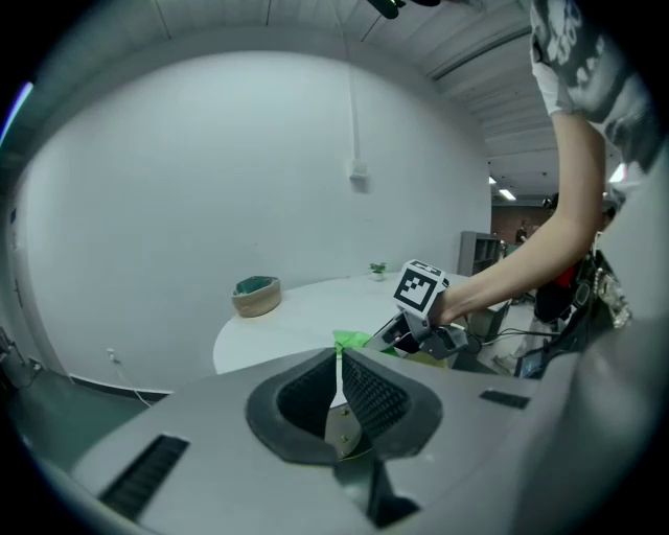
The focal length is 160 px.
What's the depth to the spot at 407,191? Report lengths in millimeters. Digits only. 922
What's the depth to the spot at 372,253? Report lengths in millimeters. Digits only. 914
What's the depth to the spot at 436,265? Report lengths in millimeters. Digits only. 1165
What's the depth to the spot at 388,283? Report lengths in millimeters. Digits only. 765
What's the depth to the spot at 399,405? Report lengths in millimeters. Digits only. 52
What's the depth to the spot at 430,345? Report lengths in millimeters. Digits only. 224
